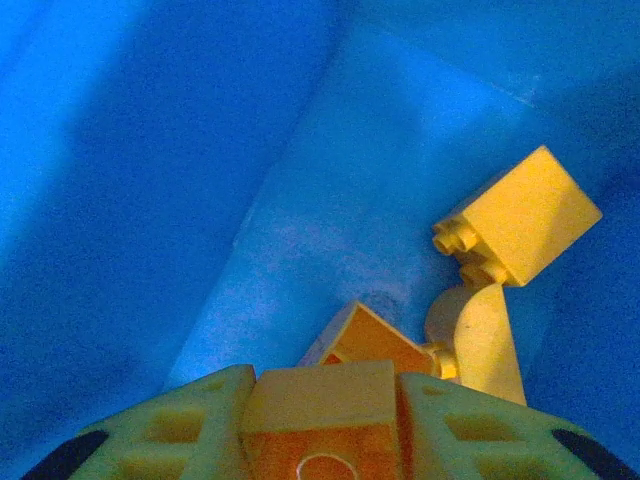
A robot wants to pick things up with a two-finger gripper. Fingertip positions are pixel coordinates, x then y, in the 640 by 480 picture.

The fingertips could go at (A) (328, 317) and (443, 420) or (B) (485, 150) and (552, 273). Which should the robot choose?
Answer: B

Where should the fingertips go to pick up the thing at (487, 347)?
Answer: [[411, 205], [547, 291]]

